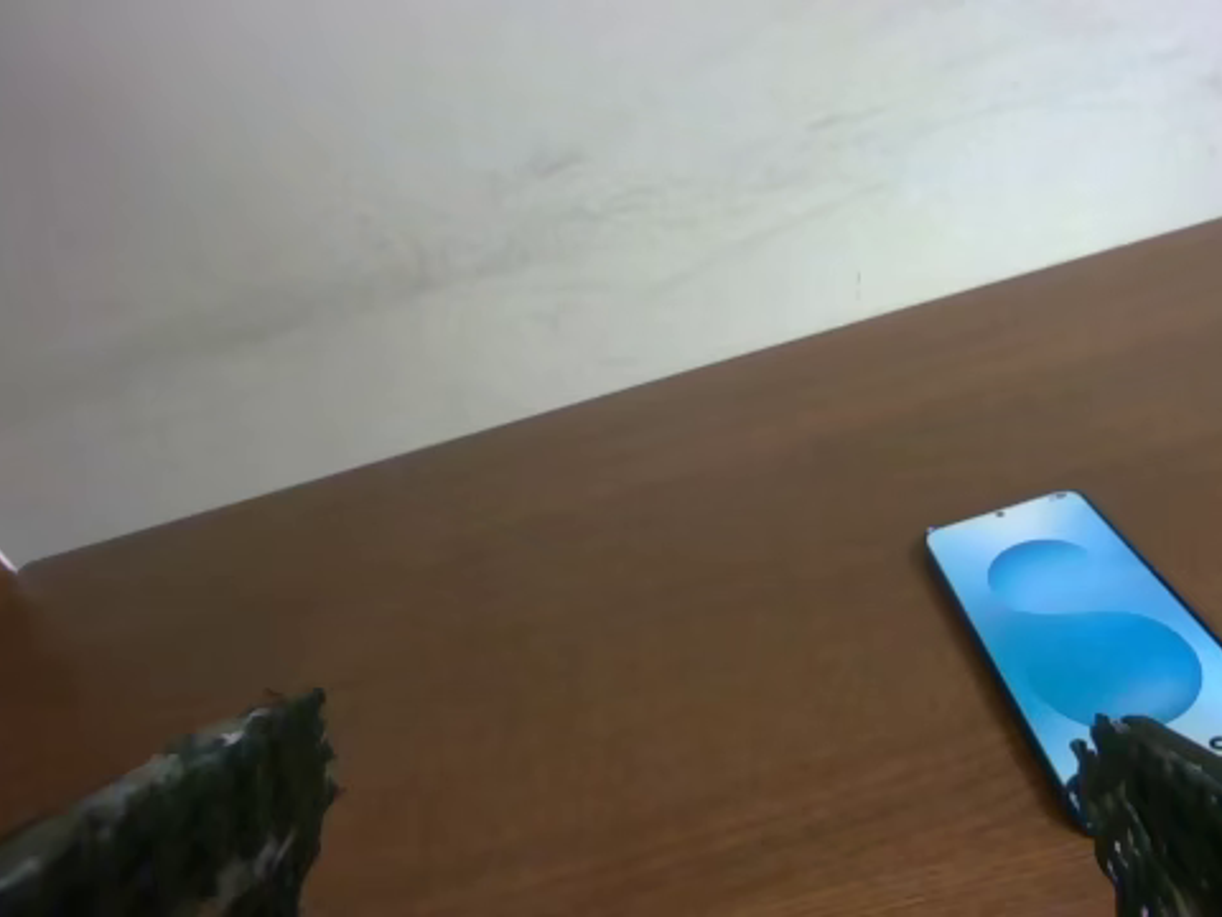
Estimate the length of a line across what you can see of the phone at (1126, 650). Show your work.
Real size ~ 7.4 cm
Edges: (1017, 710), (1195, 614)
Size in the image = sqrt((1195 - 1017)**2 + (710 - 614)**2) = 202 px
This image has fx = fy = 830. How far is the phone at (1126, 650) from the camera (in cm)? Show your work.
Depth = focal length * real size / size in the image = 830 * 7.4 / 202 = 30.4 cm
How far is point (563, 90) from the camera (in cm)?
52.9
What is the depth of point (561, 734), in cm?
33.6
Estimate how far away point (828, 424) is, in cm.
49.7
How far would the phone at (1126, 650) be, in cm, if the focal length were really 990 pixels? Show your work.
Depth = focal length * real size / size in the image = 990 * 7.4 / 202 = 36.3 cm
